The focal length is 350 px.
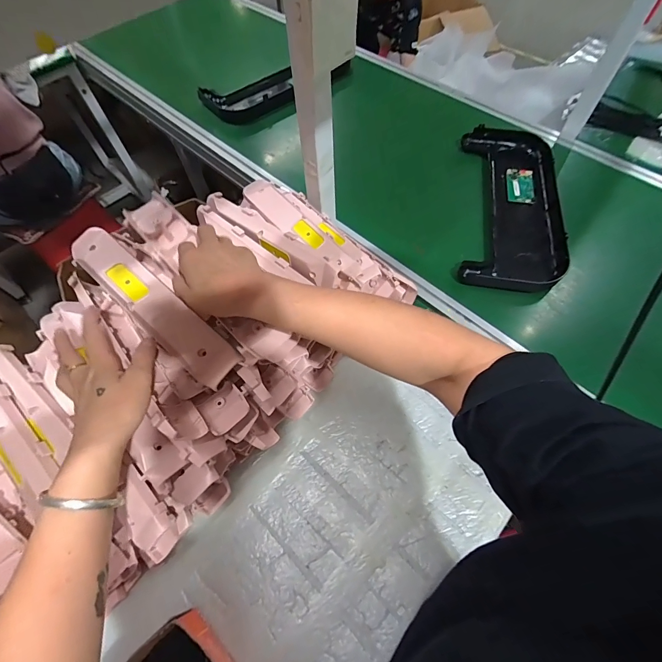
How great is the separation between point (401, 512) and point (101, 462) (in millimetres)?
417

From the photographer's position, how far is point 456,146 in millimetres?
937

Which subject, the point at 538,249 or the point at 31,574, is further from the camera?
the point at 538,249

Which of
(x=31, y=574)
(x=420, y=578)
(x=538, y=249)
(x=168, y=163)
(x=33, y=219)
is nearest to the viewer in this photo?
(x=31, y=574)

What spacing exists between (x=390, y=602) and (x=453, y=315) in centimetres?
48.0

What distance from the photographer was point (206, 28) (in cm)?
161.1

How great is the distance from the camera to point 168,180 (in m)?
1.768

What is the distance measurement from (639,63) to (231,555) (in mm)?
1658

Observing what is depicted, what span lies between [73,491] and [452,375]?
0.988 feet

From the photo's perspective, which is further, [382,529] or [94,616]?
[382,529]

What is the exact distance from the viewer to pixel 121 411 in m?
0.298

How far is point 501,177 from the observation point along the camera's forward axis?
848 mm

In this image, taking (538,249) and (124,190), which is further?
(124,190)

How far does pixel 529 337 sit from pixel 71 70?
71.43 inches

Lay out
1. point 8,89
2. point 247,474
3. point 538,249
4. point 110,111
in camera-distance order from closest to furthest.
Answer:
1. point 247,474
2. point 538,249
3. point 8,89
4. point 110,111

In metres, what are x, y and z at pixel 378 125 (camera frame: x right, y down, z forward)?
(0.155, -0.665, 1.121)

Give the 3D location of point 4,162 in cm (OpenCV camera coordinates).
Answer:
(-99.6, -51.4, 105.7)

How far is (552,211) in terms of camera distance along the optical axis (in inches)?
30.41

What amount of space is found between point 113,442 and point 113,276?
213 millimetres

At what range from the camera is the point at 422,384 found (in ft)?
1.041

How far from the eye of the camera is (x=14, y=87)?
1.050 meters

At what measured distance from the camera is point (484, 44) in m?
1.457

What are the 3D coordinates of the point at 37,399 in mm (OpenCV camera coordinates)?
(-338, 79, 399)
